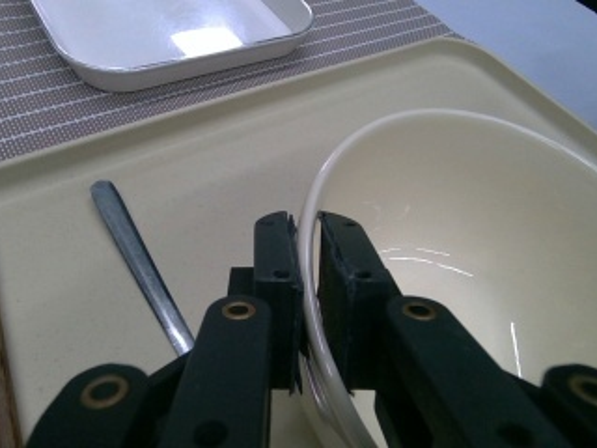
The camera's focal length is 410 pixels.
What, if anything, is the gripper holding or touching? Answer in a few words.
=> The rim of a cream bowl.
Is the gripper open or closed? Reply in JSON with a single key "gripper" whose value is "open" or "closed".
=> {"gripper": "closed"}
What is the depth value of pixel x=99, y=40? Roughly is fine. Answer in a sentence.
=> It's about 21 cm away.
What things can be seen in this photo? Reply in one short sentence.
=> There is a cream bowl, a metal utensil handle, a beige tray, a shallow white tray, a woven mat and a black gripper.
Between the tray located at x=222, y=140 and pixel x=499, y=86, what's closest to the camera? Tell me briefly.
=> The tray located at x=222, y=140, I think.
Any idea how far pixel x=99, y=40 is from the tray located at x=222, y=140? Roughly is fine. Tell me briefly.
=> 10 cm or so.
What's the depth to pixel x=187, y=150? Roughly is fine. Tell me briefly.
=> Close to 19 cm.
